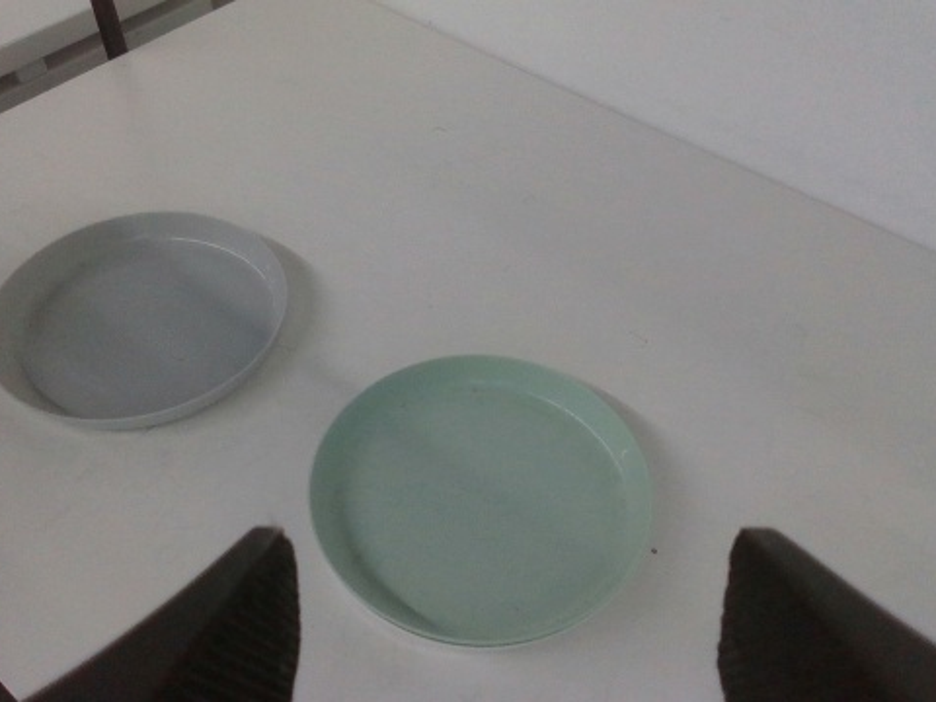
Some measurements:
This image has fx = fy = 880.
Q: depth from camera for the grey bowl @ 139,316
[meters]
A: 0.580 m
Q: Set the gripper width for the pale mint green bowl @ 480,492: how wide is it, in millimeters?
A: 185 mm
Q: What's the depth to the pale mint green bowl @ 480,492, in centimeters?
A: 49.0 cm
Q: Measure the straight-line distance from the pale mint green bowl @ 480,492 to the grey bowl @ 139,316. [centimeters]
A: 26.0 cm
